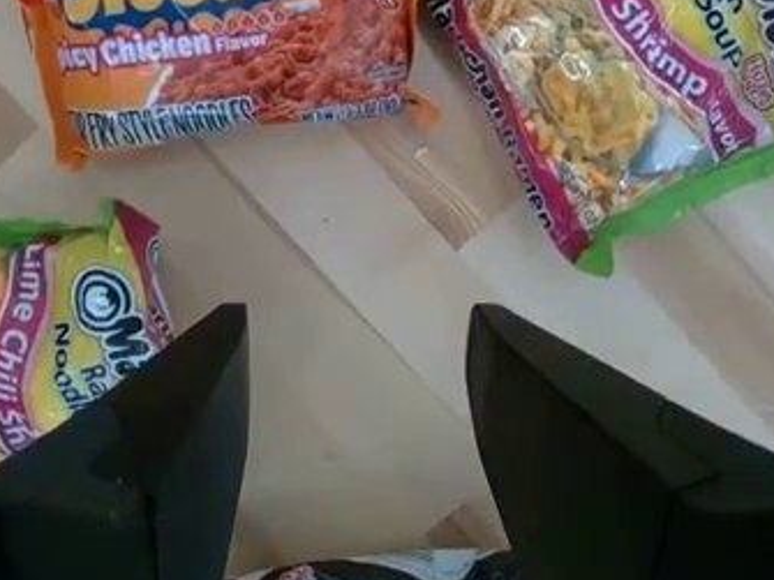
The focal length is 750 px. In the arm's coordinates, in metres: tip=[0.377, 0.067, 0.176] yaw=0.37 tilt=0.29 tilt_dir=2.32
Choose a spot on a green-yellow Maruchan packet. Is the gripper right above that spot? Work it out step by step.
Green-yellow Maruchan packet: at (668, 86)
Spot straight below the gripper: (369, 212)
Error right in the image ≈ 0.098 m
Error up in the image ≈ 0.046 m
Image right, in the arm's axes = (cos(yaw), sin(yaw)) = (cos(0.37), sin(0.37)) = (0.932, 0.362)
Image up, in the arm's axes = (-sin(yaw), cos(yaw)) = (-0.362, 0.932)
Move = error right · image right + error up · image up = 0.098 · (0.932, 0.362) + 0.046 · (-0.362, 0.932) = (0.075, 0.078) m
Goal = tip + move = (0.377, 0.067) + (0.075, 0.078) = (0.452, 0.145) m
Distance to move = √(0.075² + 0.078²) = 0.108 m
Lined up (within 0.02 m)? 0.108 ≥ 0.02, so no
